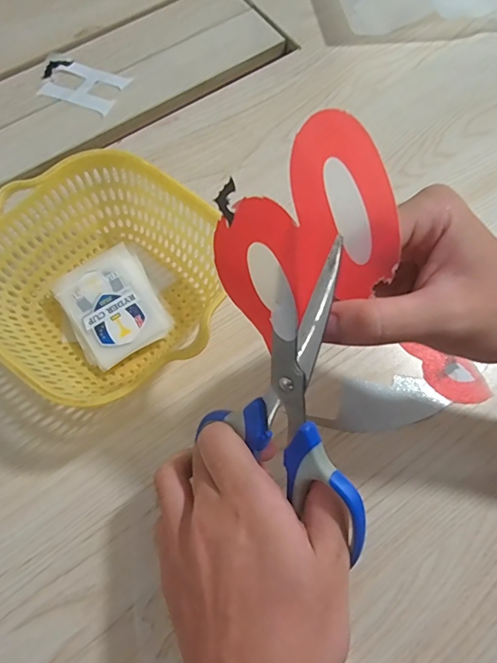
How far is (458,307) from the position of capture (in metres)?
0.20

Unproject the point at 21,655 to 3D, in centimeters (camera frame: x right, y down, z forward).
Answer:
(-13.9, 19.8, 26.9)

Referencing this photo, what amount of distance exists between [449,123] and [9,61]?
0.47 m

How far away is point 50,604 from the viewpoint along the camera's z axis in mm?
281

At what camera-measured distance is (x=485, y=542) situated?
0.30m

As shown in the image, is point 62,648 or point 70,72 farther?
point 70,72

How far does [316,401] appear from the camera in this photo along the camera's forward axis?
0.33m

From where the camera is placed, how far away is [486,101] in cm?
45.5

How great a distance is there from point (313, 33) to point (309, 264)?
1.393 ft

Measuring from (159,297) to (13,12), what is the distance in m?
0.42

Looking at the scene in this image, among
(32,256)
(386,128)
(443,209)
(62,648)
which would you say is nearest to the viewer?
(443,209)

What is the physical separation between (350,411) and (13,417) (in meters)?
0.25

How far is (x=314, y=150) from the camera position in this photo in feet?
0.62

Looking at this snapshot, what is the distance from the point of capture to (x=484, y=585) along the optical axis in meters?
0.29

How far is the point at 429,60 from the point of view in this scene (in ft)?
1.53

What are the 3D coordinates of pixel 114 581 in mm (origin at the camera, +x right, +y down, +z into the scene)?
(-87, 163, 287)

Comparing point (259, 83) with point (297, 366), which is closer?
point (297, 366)

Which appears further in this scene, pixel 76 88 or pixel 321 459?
pixel 76 88

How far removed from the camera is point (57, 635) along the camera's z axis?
10.78 inches

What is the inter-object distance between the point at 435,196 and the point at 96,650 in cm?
32.5

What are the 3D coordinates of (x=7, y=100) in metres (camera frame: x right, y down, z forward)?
(-0.248, -0.238, 0.452)

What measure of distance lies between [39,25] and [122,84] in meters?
0.14

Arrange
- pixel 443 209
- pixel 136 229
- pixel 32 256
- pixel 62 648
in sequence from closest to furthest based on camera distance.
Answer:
pixel 443 209, pixel 62 648, pixel 32 256, pixel 136 229
